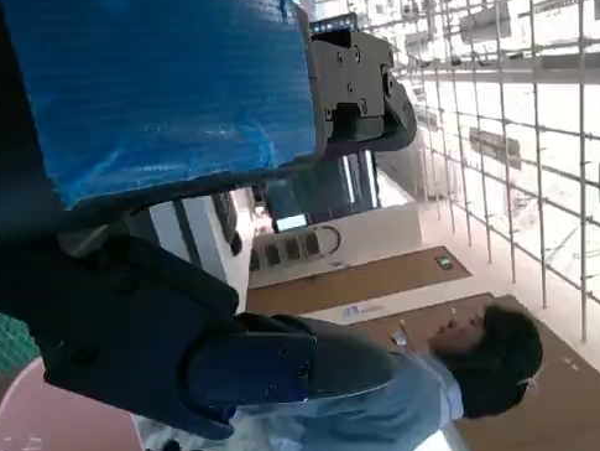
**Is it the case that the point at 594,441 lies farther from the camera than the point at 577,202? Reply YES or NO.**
NO.

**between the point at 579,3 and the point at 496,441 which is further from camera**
point at 579,3

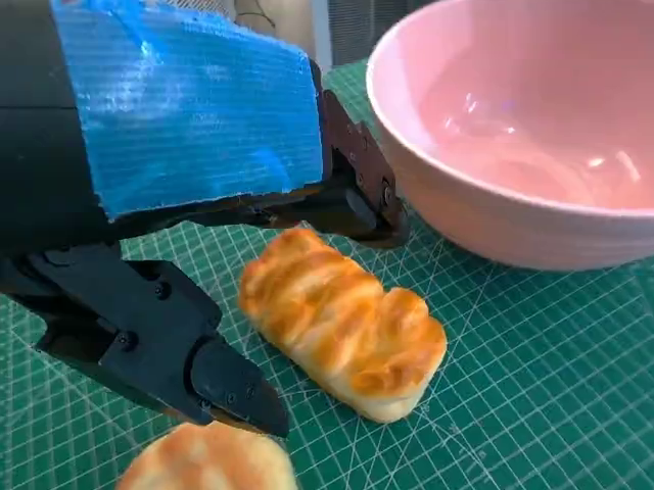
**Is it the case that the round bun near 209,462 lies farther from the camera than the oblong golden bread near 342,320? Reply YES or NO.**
NO.

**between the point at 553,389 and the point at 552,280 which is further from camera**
point at 552,280

